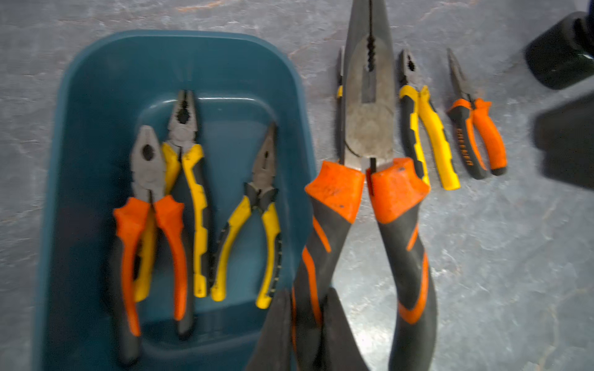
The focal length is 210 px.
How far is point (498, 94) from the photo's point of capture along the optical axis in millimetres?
307

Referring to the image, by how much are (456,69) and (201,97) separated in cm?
32.0

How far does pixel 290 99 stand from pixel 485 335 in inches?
12.03

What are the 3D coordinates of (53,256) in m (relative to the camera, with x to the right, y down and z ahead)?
(-0.139, 0.039, 0.118)

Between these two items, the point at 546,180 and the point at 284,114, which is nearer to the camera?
the point at 284,114

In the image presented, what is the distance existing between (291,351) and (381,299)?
6.87 inches

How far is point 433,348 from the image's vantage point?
0.224 ft

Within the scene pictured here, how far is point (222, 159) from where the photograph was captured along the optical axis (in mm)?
208

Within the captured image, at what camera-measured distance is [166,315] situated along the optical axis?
174 mm

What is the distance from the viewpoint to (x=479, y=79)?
0.306 metres

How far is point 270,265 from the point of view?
185 millimetres

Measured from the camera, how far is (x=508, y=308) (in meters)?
0.234

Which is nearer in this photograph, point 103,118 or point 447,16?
point 103,118

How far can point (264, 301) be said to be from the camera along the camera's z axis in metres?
0.178

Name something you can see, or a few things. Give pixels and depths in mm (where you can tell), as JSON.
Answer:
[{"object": "storage box", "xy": [96, 80], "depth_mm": 154}, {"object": "long-nosed pliers", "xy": [370, 129]}]

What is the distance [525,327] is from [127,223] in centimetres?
40.7

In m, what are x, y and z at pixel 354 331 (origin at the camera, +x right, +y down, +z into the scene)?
(0.053, 0.134, 0.200)

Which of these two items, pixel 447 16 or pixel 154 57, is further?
pixel 447 16
